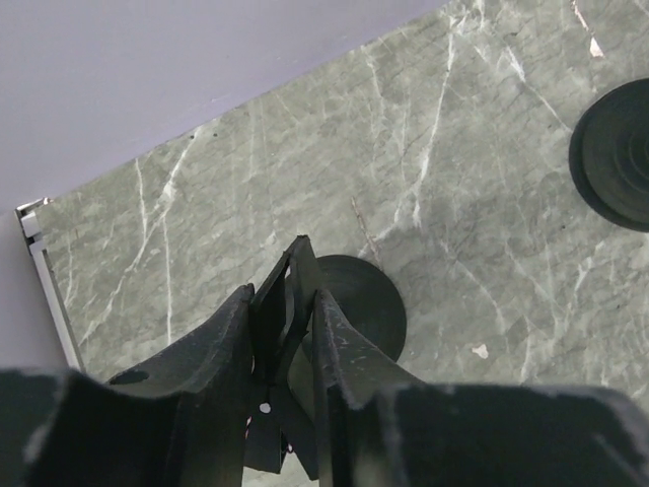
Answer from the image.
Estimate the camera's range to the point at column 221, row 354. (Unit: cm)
8.8
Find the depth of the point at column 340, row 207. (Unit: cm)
36.7
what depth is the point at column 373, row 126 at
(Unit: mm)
370
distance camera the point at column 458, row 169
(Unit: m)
0.358
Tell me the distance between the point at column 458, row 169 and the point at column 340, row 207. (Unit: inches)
3.9
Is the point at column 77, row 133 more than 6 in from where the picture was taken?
yes
